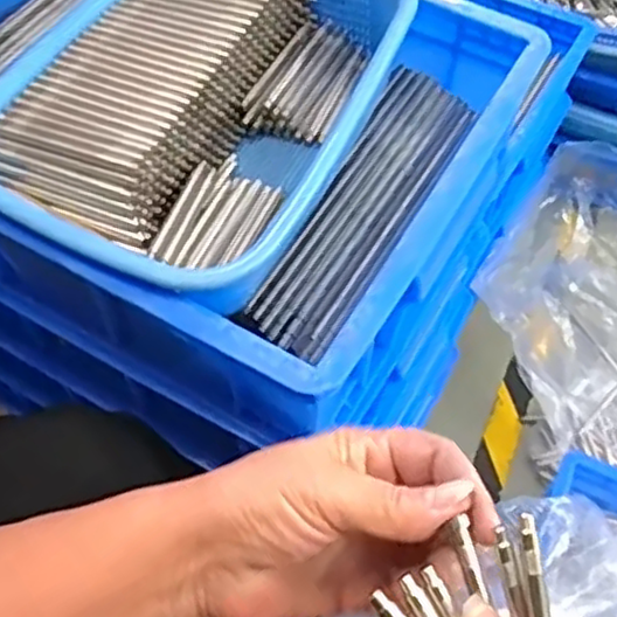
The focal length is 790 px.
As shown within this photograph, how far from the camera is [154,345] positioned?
0.472m

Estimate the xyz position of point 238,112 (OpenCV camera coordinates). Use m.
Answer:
(-0.047, -0.131, 0.522)

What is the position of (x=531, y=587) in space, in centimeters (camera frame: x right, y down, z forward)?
(8.0, 10.0, 28.6)

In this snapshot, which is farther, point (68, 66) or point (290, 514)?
point (68, 66)

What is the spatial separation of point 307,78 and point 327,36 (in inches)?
1.66

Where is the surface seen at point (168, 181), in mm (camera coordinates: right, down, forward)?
(-84, -76, 473)

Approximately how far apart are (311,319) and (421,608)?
206 millimetres

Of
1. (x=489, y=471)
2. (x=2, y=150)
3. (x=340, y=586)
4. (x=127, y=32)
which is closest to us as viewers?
(x=340, y=586)

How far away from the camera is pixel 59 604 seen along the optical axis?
0.317 metres

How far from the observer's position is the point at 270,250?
18.84 inches

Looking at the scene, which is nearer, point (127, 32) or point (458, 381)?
point (127, 32)

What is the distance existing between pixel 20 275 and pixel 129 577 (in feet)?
0.816

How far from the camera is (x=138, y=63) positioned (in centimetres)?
49.8

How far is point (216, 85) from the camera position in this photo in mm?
497

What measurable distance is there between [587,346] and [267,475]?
70.4 cm

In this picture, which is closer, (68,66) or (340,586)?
(340,586)

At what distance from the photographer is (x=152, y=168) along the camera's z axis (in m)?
0.455

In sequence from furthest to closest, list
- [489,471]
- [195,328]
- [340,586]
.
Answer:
[489,471] → [195,328] → [340,586]

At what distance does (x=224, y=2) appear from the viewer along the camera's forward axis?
0.526 meters

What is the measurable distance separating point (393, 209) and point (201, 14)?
0.185 metres

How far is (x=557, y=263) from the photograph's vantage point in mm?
946

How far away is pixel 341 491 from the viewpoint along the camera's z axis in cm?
30.9

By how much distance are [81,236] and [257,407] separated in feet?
0.449
